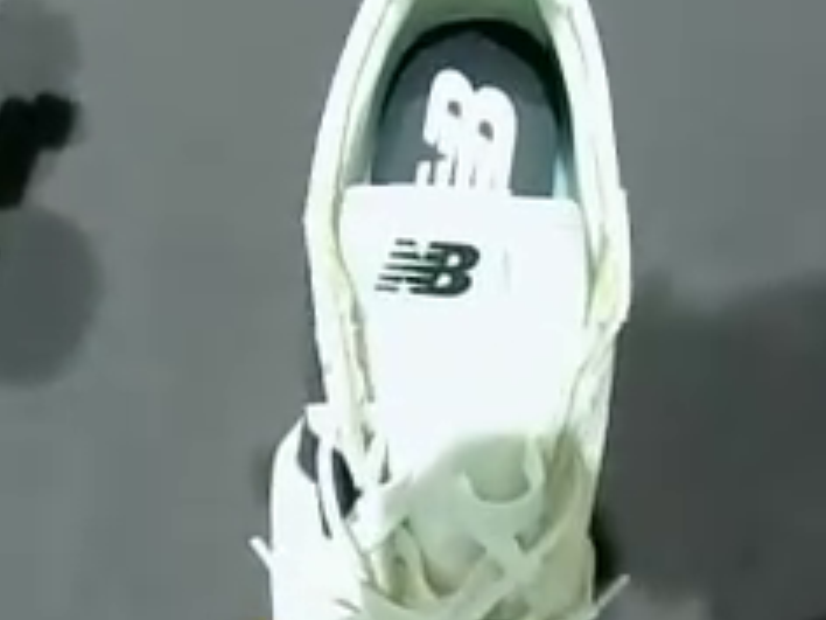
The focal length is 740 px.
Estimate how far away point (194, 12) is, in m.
0.284
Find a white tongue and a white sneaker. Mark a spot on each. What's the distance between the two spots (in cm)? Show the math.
White tongue: pixel (467, 274), depth ≈ 17.7 cm
White sneaker: pixel (467, 204), depth ≈ 17.7 cm
Difference in the image plane ≈ 1.7 cm
Depth difference = 17.7 - 17.7 = 0.0 cm
Total distance = √(difference in the image plane² + depth difference²) = √(1.7² + 0.0²) = 1.7 cm
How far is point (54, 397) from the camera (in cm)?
27.4
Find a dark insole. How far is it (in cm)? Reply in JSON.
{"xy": [474, 117], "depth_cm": 22.7}
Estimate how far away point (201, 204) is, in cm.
27.7
